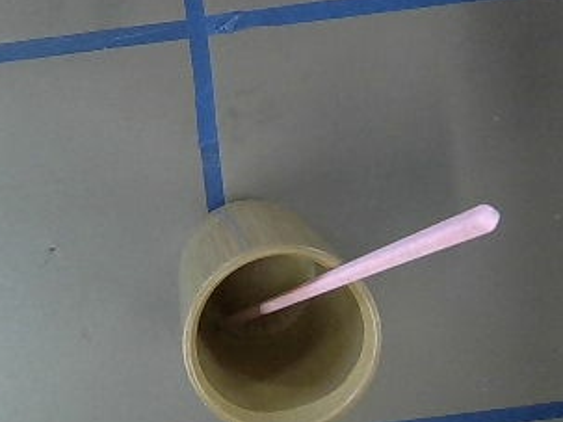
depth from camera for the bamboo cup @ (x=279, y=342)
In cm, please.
45.5
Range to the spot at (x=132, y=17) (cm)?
45.0
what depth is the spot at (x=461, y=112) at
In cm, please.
47.9
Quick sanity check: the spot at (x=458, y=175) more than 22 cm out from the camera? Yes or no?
Yes.
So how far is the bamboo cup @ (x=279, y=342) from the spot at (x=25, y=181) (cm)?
16.3
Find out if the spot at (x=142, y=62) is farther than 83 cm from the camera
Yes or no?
No.
